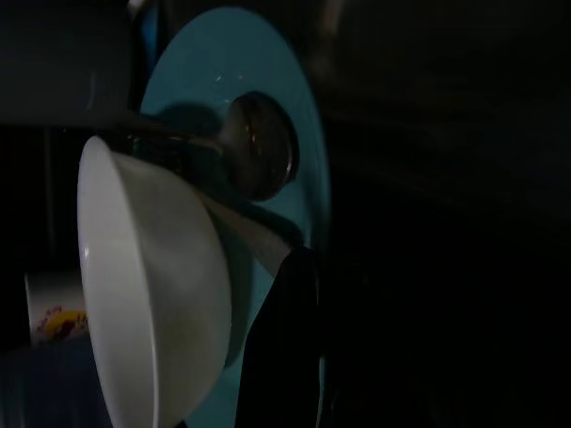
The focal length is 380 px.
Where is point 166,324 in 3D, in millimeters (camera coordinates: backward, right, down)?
(-103, -32, 30)

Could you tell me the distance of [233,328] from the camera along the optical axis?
0.150 metres

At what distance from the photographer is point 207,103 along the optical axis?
15.5 centimetres

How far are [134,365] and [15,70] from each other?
0.759 ft

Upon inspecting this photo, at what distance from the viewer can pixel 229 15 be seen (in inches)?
4.80

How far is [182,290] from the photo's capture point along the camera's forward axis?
0.110m

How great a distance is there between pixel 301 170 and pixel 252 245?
0.113 ft

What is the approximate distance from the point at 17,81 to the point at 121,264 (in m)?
0.185

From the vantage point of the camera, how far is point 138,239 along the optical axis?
0.340ft

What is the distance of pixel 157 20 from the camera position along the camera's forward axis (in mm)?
330

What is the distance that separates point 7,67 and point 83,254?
16.9cm

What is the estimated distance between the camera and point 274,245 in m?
0.115

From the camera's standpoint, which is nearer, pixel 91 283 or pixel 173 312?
pixel 173 312

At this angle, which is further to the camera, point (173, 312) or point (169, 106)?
point (169, 106)

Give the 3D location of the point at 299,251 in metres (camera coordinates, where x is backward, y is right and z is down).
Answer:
(-0.089, 0.003, 0.009)

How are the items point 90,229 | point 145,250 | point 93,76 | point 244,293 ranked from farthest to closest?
point 93,76
point 90,229
point 244,293
point 145,250

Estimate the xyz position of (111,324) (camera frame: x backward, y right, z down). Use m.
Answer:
(-0.192, -0.087, 0.056)

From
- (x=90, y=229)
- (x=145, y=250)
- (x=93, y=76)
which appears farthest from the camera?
(x=93, y=76)

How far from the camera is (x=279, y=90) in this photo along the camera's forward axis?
111 mm

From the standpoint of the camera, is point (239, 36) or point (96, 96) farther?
point (96, 96)

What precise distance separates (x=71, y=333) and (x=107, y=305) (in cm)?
26.8

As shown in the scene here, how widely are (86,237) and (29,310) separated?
0.873 feet

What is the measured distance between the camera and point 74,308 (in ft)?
1.312
